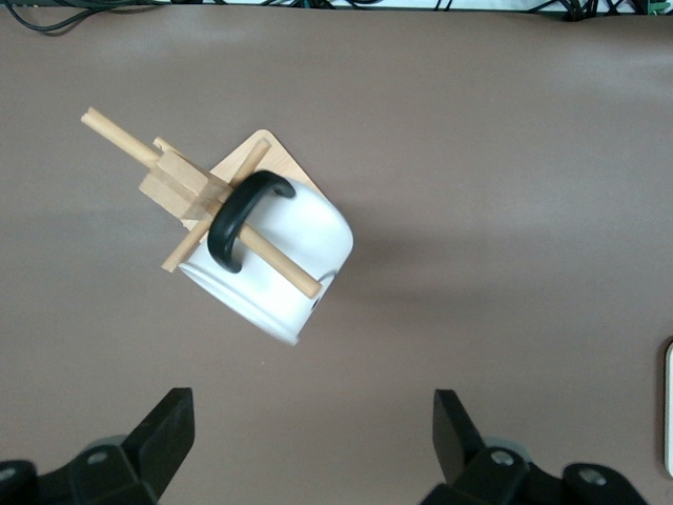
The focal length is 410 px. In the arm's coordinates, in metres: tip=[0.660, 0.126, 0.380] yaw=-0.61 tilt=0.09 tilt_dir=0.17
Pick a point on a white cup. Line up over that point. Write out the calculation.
White cup: pixel (302, 225)
Going straight down, the gripper lands at: (314, 296)
Offset right in the picture ≈ -0.006 m
Offset up in the picture ≈ 0.079 m
Picture right, in the arm's axes = (cos(yaw), sin(yaw)) = (cos(-0.61), sin(-0.61)) = (0.820, -0.573)
Picture up, in the arm's axes = (-sin(yaw), cos(yaw)) = (0.573, 0.820)
Move = offset right * picture right + offset up * picture up = -0.006 * (0.820, -0.573) + 0.079 * (0.573, 0.820) = (0.040, 0.068) m
New position = tip + move = (0.660, 0.126) + (0.040, 0.068) = (0.700, 0.194) m
Distance to move = sqrt(0.040^2 + 0.068^2) = 0.079 m
Already lined up (within 0.02 m)? 0.079 >= 0.02, so no
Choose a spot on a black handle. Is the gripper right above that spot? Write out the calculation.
Black handle: pixel (227, 223)
Going straight down, the gripper lands at: (314, 296)
Offset right in the picture ≈ -0.044 m
Offset up in the picture ≈ 0.079 m
Picture right, in the arm's axes = (cos(yaw), sin(yaw)) = (cos(-0.61), sin(-0.61)) = (0.820, -0.573)
Picture up, in the arm's axes = (-sin(yaw), cos(yaw)) = (0.573, 0.820)
Move = offset right * picture right + offset up * picture up = -0.044 * (0.820, -0.573) + 0.079 * (0.573, 0.820) = (0.009, 0.090) m
New position = tip + move = (0.660, 0.126) + (0.009, 0.090) = (0.669, 0.216) m
Distance to move = sqrt(0.009^2 + 0.090^2) = 0.090 m
Lined up (within 0.02 m)? 0.090 >= 0.02, so no
